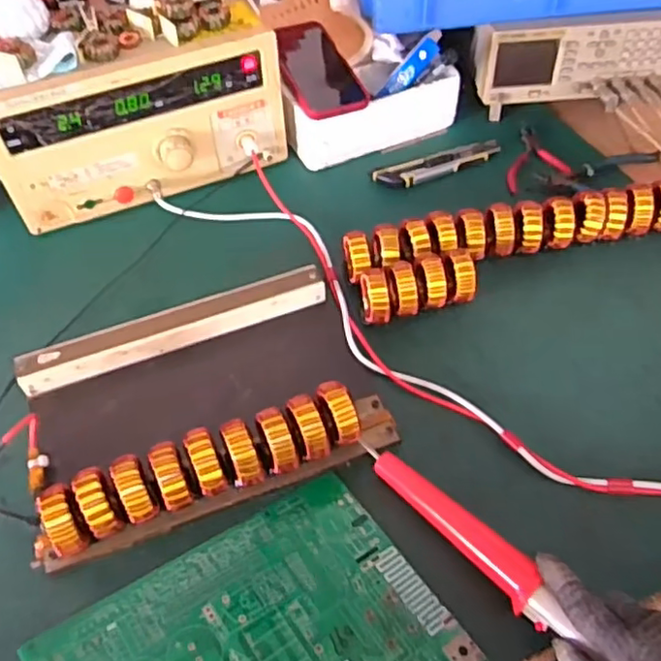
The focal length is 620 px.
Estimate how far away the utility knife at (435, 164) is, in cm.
76.2
